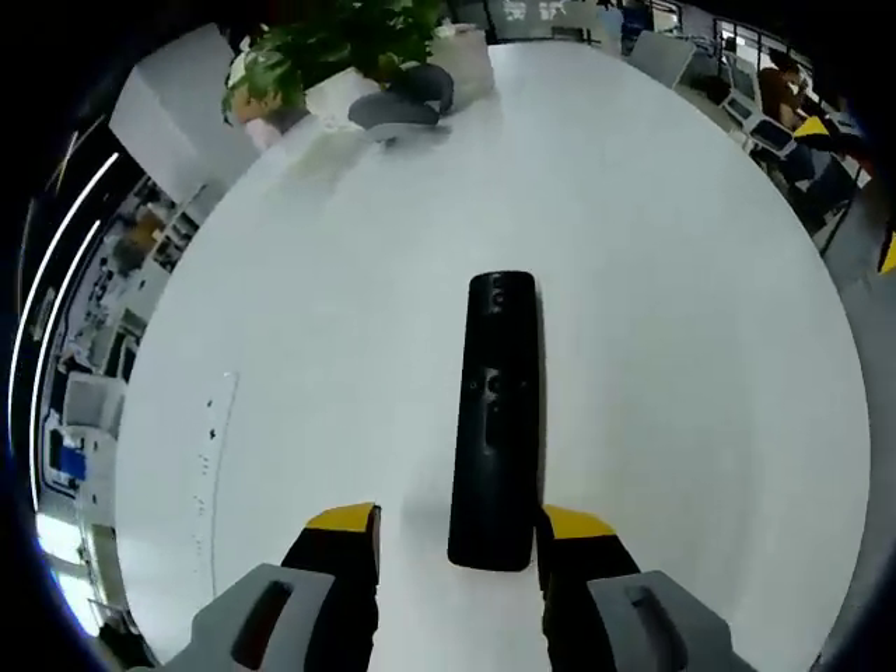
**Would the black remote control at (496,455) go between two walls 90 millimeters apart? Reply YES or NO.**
YES

